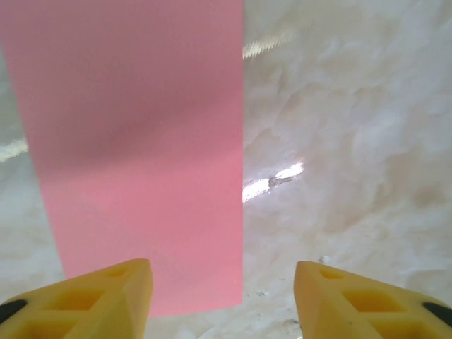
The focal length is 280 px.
**Measured only along the gripper's pointing direction, how far away from the fingertips is the pink paper located at (128, 85) (centimeters)?**
Around 6 cm forward.

**Is the pink paper located at (128, 85) within 3.3 cm of the gripper's line of approach? (yes/no)**
no

